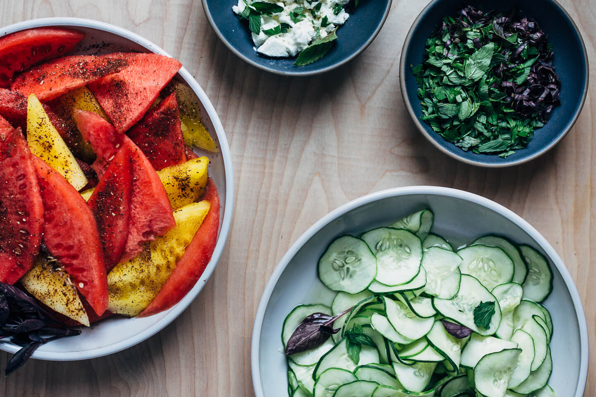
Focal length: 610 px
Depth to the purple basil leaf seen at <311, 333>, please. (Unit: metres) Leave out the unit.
0.476

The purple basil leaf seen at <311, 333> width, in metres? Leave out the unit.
0.024

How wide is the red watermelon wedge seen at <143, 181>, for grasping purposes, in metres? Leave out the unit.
0.038

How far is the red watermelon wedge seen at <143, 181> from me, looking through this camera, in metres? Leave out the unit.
0.431

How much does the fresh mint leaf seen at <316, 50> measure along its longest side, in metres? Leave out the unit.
0.040

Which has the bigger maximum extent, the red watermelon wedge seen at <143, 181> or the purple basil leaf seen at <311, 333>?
red watermelon wedge

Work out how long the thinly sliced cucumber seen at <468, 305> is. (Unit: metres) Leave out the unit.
0.054

